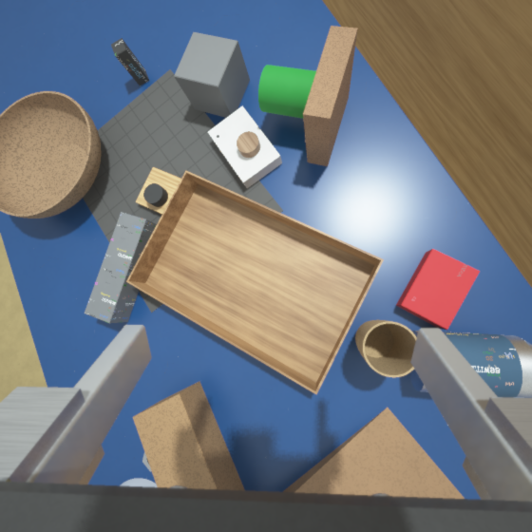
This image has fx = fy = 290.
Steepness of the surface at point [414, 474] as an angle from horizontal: 9 deg
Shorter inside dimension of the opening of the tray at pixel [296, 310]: 6 inches
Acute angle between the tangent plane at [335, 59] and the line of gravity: 90 deg
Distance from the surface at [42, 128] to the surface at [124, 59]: 7 inches
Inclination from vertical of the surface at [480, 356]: 68 deg
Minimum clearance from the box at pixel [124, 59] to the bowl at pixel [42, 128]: 3 inches
